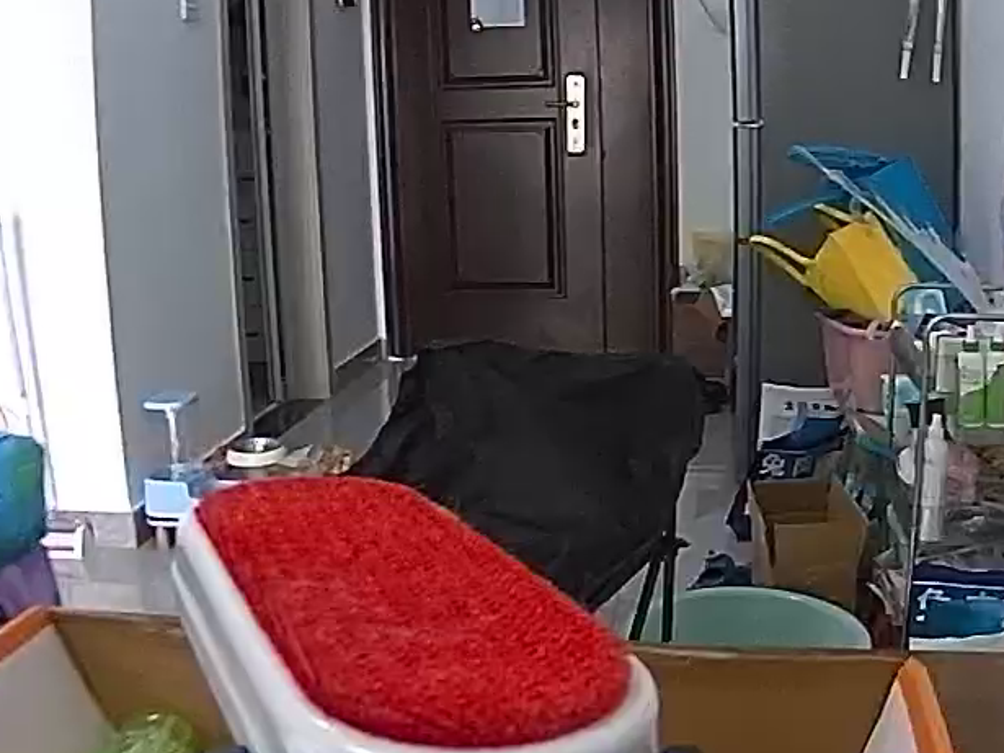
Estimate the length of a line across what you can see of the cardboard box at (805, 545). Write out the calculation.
Physical span ≈ 21.0 cm
Endpoints: (752, 546), (863, 544)
Apparent span = sqrt((863 - 752)^2 + (546 - 544)^2) = 111 px
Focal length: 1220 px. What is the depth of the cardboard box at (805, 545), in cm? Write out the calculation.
Depth = focal length * physical span / apparent span = 1220 * 21.0 / 111 = 230.8 cm
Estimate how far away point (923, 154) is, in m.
2.734
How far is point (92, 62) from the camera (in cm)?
258.7
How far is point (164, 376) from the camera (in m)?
3.085
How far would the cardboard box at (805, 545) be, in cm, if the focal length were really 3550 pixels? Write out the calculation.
Depth = focal length * physical span / apparent span = 3550 * 21.0 / 111 = 671.6 cm
